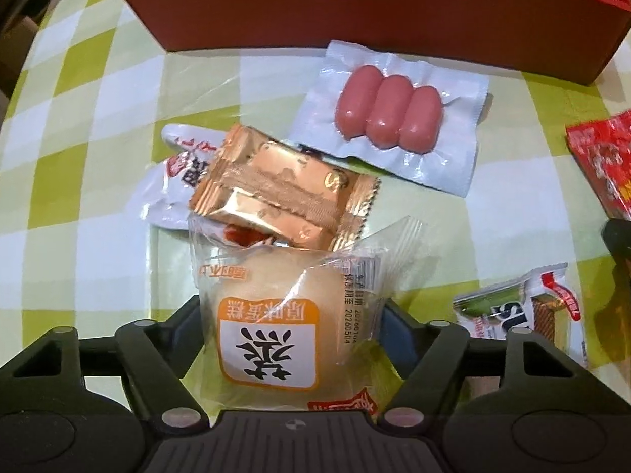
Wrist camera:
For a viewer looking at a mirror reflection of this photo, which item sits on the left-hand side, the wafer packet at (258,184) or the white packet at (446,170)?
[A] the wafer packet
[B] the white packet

[B] the white packet

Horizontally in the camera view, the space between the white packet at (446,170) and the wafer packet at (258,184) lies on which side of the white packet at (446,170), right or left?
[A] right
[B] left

[B] left

